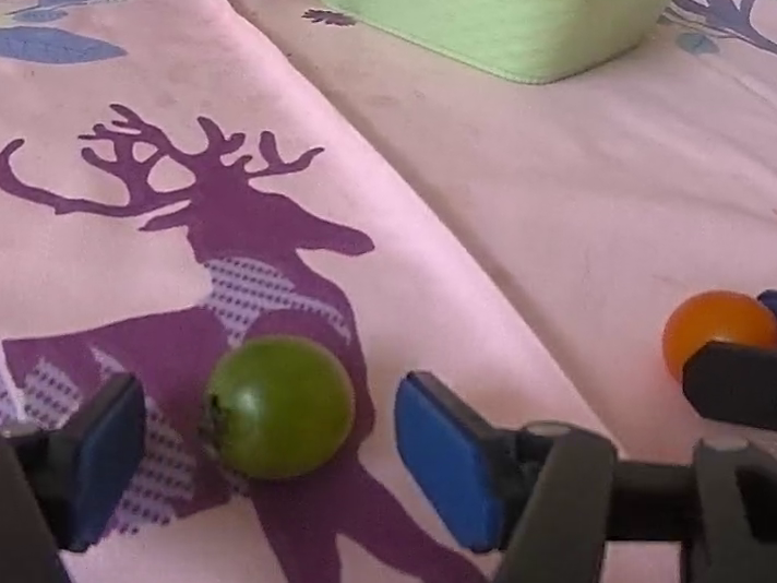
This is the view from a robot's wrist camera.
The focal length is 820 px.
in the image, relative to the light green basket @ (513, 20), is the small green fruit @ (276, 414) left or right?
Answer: Left.
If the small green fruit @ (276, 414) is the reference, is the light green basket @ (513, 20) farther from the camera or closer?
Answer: Farther.
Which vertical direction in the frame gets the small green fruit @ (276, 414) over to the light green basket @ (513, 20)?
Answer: Up.
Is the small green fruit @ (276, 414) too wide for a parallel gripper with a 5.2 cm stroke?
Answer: No.
